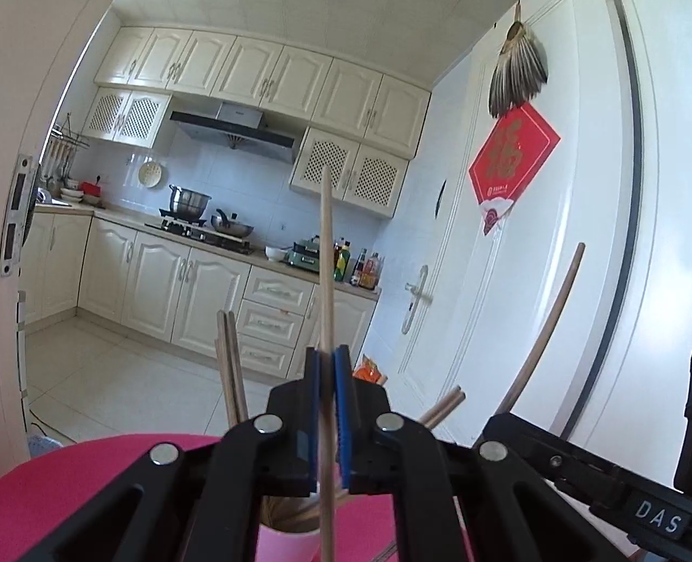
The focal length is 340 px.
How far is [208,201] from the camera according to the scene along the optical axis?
222.6 centimetres

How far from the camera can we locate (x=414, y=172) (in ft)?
7.072

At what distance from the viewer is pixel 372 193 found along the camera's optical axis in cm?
232.5

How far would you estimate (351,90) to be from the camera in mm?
2092

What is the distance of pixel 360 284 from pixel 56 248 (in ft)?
6.640

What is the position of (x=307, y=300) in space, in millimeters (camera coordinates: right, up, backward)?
(-243, -120, -2094)

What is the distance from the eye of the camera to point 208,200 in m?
2.226

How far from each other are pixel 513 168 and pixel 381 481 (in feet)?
2.764

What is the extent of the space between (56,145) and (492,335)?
2906 mm

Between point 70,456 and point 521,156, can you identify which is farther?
point 521,156

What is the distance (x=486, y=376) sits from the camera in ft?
2.104

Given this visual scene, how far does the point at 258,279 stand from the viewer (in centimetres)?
203.6

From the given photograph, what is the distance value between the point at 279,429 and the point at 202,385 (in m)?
2.008

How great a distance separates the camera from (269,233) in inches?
98.00

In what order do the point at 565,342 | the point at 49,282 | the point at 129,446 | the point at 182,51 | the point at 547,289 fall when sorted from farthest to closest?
the point at 182,51
the point at 49,282
the point at 547,289
the point at 565,342
the point at 129,446

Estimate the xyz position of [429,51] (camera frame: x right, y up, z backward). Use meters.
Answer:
(0.558, 1.438, -1.705)

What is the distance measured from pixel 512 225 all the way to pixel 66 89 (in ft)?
9.252

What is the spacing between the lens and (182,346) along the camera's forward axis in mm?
2035

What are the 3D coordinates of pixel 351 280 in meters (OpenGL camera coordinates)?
(0.039, 0.004, -2.261)

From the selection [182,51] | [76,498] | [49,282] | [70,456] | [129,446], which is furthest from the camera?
[182,51]

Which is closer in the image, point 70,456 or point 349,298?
point 70,456

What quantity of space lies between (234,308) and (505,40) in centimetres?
199.8

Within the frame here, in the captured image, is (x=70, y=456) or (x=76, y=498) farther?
(x=70, y=456)
